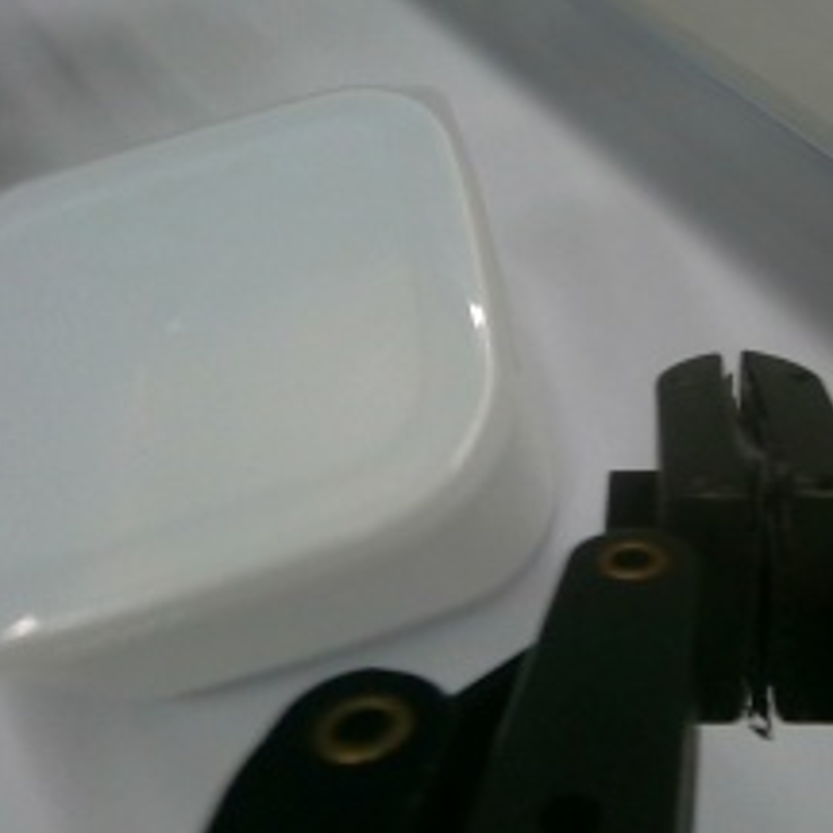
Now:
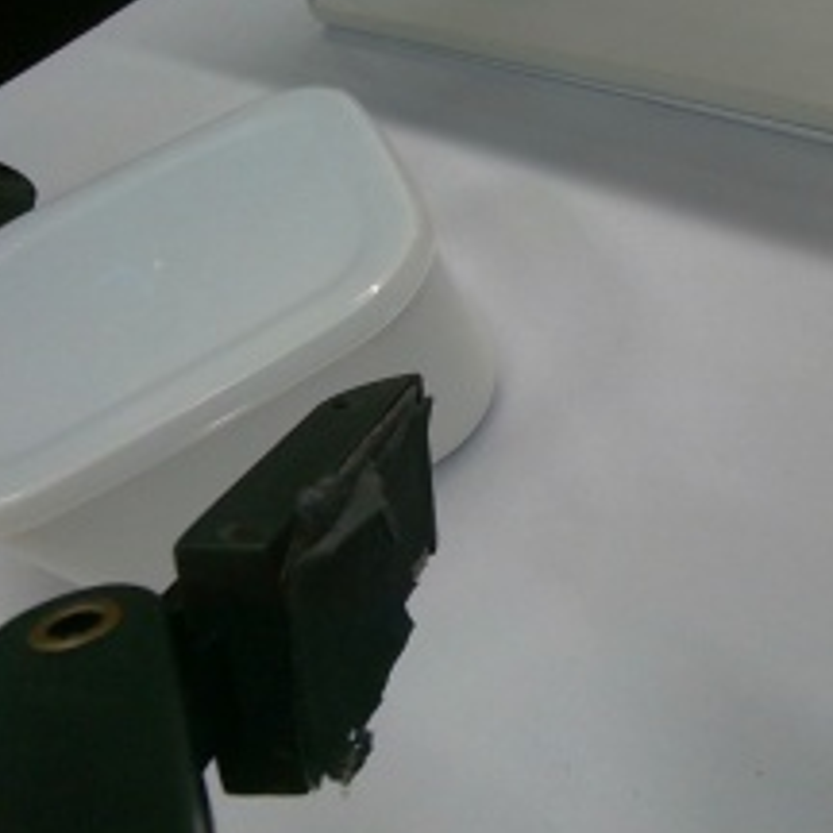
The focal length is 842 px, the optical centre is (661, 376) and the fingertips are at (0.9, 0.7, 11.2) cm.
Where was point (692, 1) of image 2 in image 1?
out of view
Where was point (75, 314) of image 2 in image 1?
[61, 374]
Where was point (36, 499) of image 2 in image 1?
[13, 649]
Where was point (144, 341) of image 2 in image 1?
[136, 450]
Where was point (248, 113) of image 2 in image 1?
[310, 109]
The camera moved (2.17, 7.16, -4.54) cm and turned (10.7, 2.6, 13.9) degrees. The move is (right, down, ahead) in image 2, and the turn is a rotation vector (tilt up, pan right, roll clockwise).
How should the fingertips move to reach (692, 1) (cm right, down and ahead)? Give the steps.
Same point in image 1: out of view, so can't triangulate
Estimated depth ≈ 31.7 cm
Right of the camera = (x − centre x) × depth / focal length = (692 − 661) × 31.7 / 842 = 1.2 cm
Down from the camera = (y − centre y) × depth / focal length = (1 − 376) × 31.7 / 842 = -14.1 cm
From the fingertips = (right, down, depth) − fingertips = (1.2, -14.1, 31.7) − (0.9, 0.7, 11.2) = (0.3, -14.8, 20.5) cm
Between the fingers? no
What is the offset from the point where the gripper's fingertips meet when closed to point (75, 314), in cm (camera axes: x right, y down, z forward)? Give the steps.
Same point in image 1: (61, 374)
Lens distortion: small
Corrected for the turn = (61, 374) rotated by (-10.7, -2.6, -13.9) degrees = (18, 695)
Shift in y = 695 − 314 = 381 px
Pixels from centre = 695 − 376 = 319 px
Depth = (focal length × move down − pixels from centre × move ahead) / shift = (842 × 7.16 − 319 × (-4.54)) / 381 = (6028.72 − (-1448.26)) / 381 = 7476.98 / 381 = 19.6 cm
Right of the camera ≈ -13.8 cm
Down from the camera ≈ -1.5 cm
From the fingertips = (right, down, depth) − fingertips = (-13.8, -1.5, 19.6) − (0.9, 0.7, 11.2) = (-14.7, -2.2, 8.4) cm
Between the fingers? no
